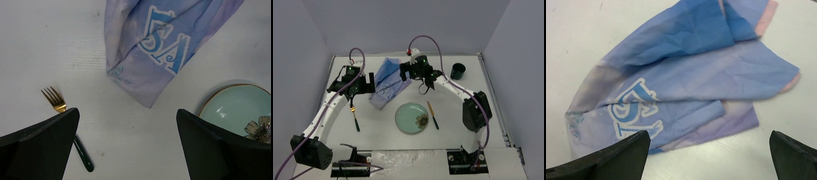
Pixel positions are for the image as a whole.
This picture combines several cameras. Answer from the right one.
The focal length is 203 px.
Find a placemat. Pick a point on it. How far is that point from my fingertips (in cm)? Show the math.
Where the fingertips would meet: at (708, 135), depth: about 14.9 cm
Placemat: at (689, 71), depth: about 34.0 cm
Ahead = object depth - fingertip depth = 34.0 - 14.9 = 19.1 cm
Right of the fingertips: about -3.1 cm
Down from the fingertips: about -7.9 cm
Distance = sqrt(ahead^2 + right^2 + down^2) = sqrt(19.1^2 + (-3.1)^2 + (-7.9)^2) = 20.9 cm
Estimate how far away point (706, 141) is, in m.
0.317
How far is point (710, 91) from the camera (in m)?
0.324
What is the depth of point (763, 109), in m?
0.318
